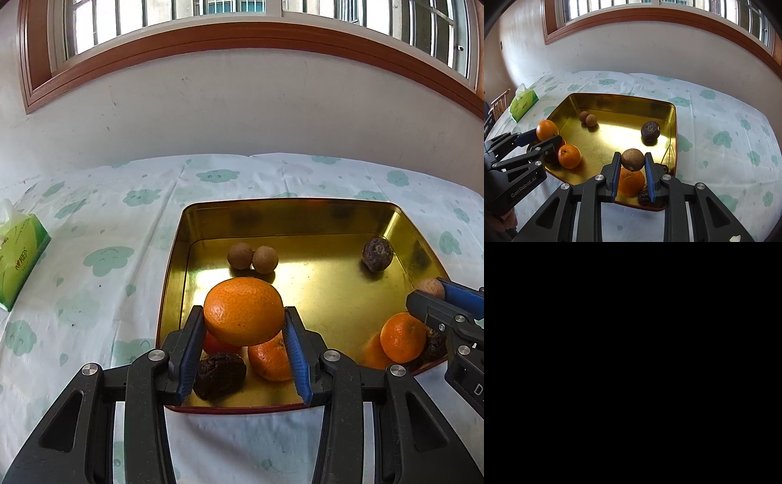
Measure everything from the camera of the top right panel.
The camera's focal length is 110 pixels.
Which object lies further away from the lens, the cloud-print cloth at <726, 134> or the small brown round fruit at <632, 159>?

The cloud-print cloth, by depth.

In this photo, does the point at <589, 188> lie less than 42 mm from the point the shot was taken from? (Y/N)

N

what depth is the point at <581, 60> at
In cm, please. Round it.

Maybe 56 cm.

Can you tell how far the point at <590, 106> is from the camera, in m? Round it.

About 0.26 m from the camera.

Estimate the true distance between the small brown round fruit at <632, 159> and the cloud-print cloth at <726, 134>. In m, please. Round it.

Estimated: 0.24 m.

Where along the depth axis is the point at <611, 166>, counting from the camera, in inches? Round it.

Approximately 4 in.

